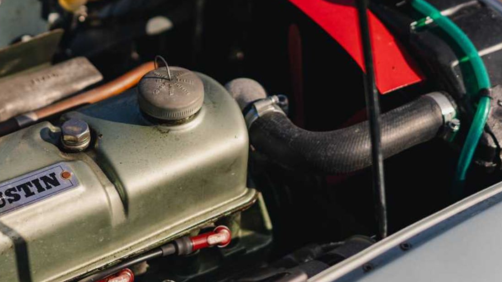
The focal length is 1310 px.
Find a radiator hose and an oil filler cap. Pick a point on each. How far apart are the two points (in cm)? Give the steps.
Radiator hose: pixel (336, 141), depth ≈ 122.1 cm
Oil filler cap: pixel (170, 94), depth ≈ 119.2 cm
Gap in the image plane ≈ 16.0 cm
Depth gap = 122.1 - 119.2 = 2.9 cm
Distance = sqrt(gap in the image plane^2 + depth gap^2) = sqrt(16.0^2 + 2.9^2) = 16.3 cm
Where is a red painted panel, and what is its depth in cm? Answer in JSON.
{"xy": [341, 22], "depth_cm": 132.8}
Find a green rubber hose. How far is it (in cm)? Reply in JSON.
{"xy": [471, 85], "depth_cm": 126.8}
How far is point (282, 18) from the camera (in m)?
1.422
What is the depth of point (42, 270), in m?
1.163
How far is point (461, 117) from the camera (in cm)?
126.5
